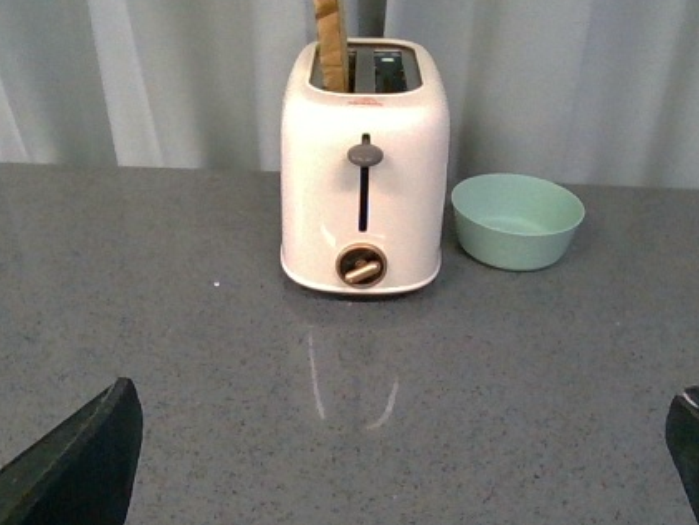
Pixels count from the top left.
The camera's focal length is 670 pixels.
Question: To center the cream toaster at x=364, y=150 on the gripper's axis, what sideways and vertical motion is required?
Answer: right by 0.8 centimetres, down by 8.8 centimetres

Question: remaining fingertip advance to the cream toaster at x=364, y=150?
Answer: 35.4 centimetres

